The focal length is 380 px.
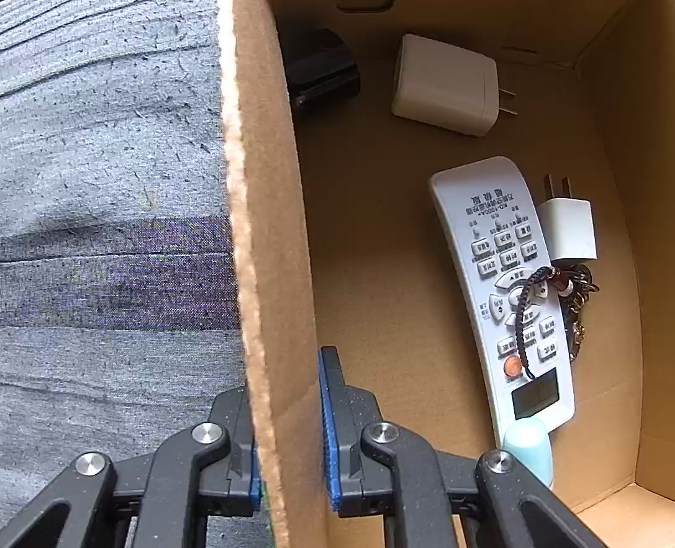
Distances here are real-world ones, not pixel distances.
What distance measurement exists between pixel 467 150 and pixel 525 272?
6.9cm

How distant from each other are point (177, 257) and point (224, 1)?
0.409ft

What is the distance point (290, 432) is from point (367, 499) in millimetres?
23

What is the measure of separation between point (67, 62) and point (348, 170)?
195 millimetres

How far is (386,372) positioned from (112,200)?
157 mm

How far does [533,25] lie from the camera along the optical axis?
0.521 ft

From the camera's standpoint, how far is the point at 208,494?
0.06 metres

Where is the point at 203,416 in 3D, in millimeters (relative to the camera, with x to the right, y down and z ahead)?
(-60, 66, 159)

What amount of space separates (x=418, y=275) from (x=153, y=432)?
5.73 inches

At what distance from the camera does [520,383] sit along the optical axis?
6.09 inches

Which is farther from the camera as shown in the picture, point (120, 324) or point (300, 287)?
point (120, 324)

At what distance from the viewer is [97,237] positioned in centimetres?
16.3

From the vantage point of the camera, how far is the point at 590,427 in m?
0.17

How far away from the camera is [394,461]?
0.238ft

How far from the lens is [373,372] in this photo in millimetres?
166

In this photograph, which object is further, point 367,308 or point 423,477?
point 367,308

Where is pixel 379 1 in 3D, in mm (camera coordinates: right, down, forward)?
(23, -125, 143)

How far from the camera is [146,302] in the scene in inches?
6.39

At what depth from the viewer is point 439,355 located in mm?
169

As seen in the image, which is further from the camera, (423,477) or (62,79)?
(62,79)

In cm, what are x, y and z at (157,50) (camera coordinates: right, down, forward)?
(-10.0, -12.9, 17.5)
